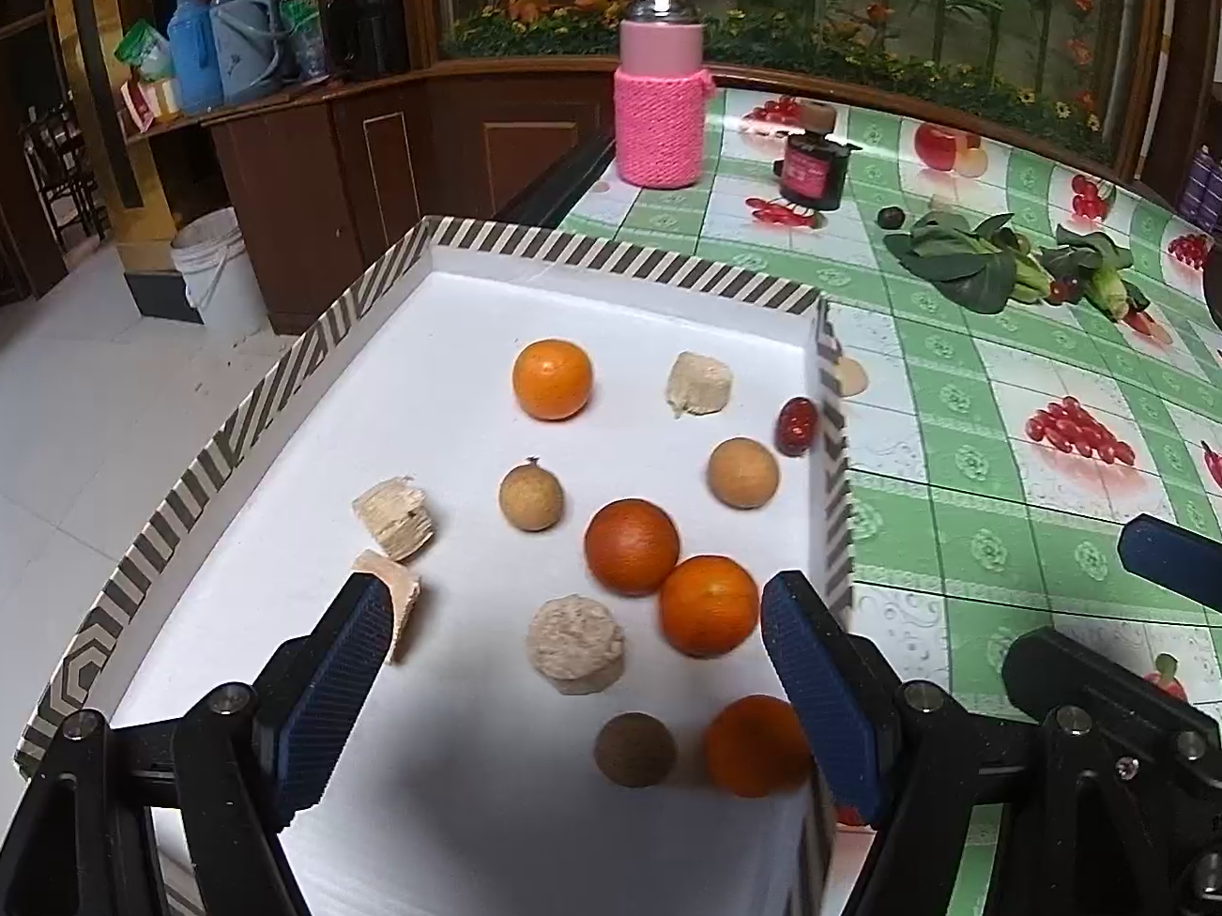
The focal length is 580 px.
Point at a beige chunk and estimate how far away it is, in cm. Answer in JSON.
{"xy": [699, 383], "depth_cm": 24.3}
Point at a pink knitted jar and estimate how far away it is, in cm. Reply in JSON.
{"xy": [658, 112], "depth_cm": 41.1}
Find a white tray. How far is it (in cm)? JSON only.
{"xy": [470, 866], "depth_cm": 12.4}
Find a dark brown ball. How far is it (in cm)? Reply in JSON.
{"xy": [632, 752], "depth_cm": 13.9}
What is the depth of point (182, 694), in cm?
14.7
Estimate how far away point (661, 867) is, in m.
0.12
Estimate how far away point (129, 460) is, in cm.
127.7
